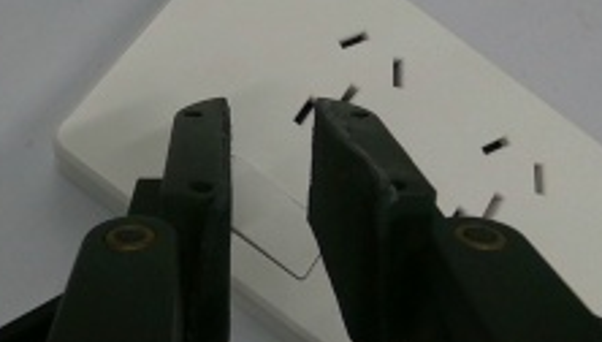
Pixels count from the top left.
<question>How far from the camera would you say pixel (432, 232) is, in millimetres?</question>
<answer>around 79 millimetres</answer>
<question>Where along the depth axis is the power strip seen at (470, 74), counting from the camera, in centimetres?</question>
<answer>around 15 centimetres</answer>
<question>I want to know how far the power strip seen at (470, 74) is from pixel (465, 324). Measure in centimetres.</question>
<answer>around 10 centimetres</answer>
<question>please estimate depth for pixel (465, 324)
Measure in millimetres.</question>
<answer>around 67 millimetres</answer>
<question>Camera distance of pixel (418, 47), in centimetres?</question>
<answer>around 15 centimetres</answer>
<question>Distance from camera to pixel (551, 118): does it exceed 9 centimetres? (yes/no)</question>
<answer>yes</answer>
